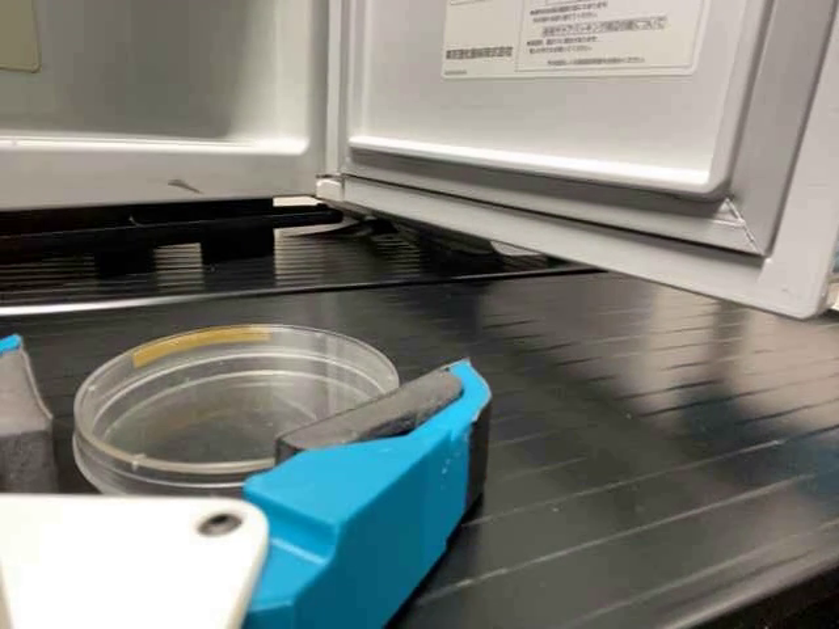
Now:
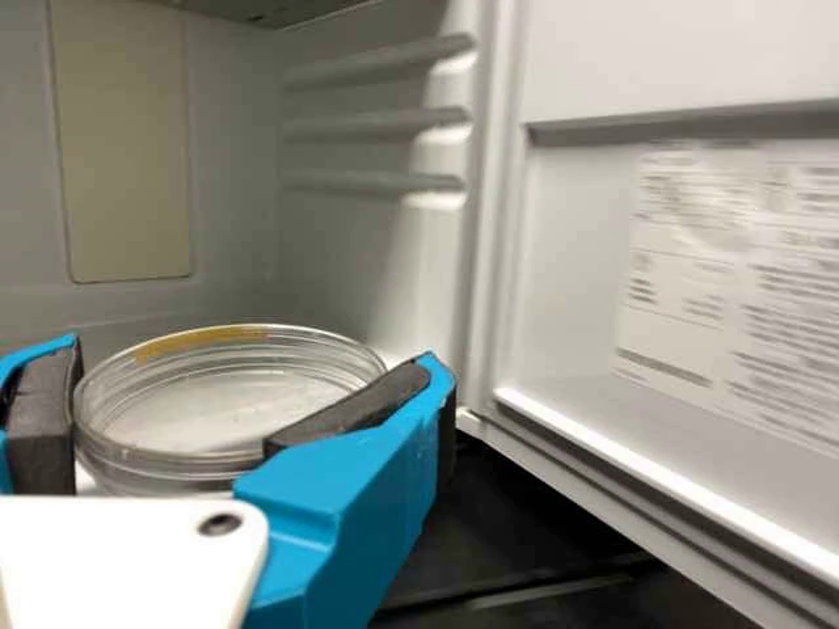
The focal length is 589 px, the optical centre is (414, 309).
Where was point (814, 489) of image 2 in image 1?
[585, 110]
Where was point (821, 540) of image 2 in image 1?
[589, 153]
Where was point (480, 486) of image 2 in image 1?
[340, 237]
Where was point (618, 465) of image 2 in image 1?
[445, 156]
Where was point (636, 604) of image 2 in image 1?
[462, 282]
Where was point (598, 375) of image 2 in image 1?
[432, 86]
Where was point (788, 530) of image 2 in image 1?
[567, 156]
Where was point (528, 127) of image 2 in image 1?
out of view
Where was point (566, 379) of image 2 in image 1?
[408, 102]
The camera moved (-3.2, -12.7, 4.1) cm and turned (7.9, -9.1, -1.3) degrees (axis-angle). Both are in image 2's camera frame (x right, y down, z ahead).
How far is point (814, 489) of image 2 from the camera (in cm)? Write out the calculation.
In image 1: (585, 110)
Lens distortion: small
Without the rotation = (585, 110) rotated by (-7.9, 9.1, 1.3) degrees = (688, 193)
Shift in y = 193 - 489 = -296 px
Pixels from centre = 193 - 309 = -116 px
Depth = (focal length · move down - pixels from centre · move ahead) / shift = (589 · (-12.7) - (-116) · 4.1) / (-296) = (-7480.3 - (-475.6)) / (-296) = -7004.7 / (-296) = 23.7 cm
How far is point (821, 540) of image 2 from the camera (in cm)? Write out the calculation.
In image 1: (589, 153)
Lens distortion: small
Without the rotation = (589, 153) rotated by (-7.9, 9.1, 1.3) degrees = (693, 236)
Shift in y = 236 - 540 = -304 px
Pixels from centre = 236 - 309 = -73 px
Depth = (focal length · move down - pixels from centre · move ahead) / shift = (589 · (-12.7) - (-73) · 4.1) / (-304) = (-7480.3 - (-299.3)) / (-304) = -7181 / (-304) = 23.6 cm
